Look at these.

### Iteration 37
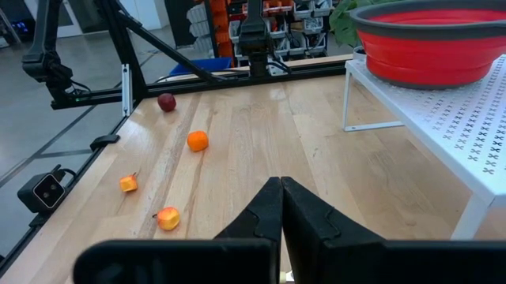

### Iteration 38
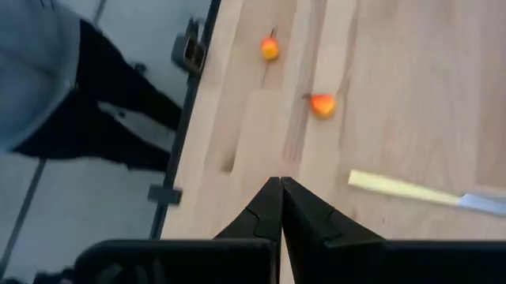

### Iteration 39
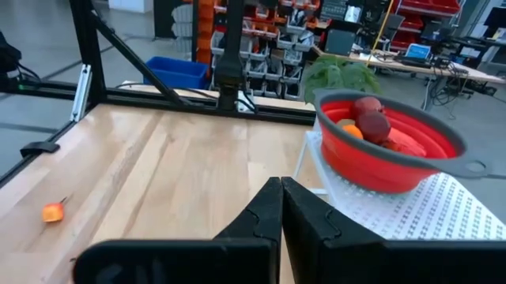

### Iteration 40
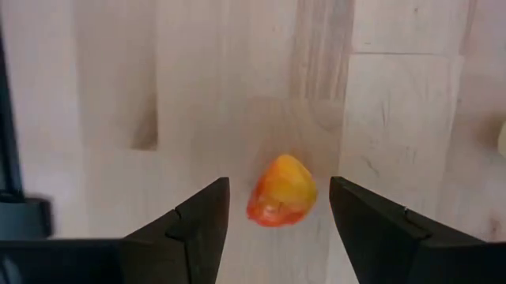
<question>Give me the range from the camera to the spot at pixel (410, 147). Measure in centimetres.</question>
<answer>11.6 cm</answer>
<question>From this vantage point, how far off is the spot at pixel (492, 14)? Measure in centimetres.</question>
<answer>10.3 cm</answer>
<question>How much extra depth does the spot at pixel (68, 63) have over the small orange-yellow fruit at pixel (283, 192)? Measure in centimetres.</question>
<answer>3.2 cm</answer>
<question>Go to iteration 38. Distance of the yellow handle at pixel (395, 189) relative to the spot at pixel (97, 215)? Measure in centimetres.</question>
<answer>143.8 cm</answer>
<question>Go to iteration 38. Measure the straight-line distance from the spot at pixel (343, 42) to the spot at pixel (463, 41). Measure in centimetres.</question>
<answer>13.7 cm</answer>
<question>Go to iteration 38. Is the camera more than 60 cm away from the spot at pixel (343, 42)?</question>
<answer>No</answer>
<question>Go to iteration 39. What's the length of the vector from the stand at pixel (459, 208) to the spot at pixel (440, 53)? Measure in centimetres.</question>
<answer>316.8 cm</answer>
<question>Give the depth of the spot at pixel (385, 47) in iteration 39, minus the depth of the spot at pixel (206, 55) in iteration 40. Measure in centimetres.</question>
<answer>326.6 cm</answer>
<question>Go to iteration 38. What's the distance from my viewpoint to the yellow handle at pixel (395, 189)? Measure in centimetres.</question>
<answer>28.2 cm</answer>
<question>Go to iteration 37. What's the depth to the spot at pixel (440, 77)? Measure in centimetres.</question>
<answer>28.5 cm</answer>
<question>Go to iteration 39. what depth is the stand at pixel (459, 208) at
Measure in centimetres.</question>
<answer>33.4 cm</answer>
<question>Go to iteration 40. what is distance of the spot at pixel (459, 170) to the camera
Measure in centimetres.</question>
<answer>11.4 cm</answer>
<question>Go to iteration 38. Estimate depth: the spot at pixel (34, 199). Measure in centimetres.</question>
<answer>148.0 cm</answer>
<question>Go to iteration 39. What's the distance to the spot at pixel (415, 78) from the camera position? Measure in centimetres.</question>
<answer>470.6 cm</answer>
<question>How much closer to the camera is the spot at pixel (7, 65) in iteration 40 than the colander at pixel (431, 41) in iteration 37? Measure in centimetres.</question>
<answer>11.2 cm</answer>
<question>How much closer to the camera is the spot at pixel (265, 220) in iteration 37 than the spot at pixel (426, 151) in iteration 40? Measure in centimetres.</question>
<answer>4.8 cm</answer>
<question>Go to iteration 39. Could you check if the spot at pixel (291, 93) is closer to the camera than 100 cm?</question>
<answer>No</answer>
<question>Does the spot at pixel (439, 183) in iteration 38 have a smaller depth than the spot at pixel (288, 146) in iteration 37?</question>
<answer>Yes</answer>
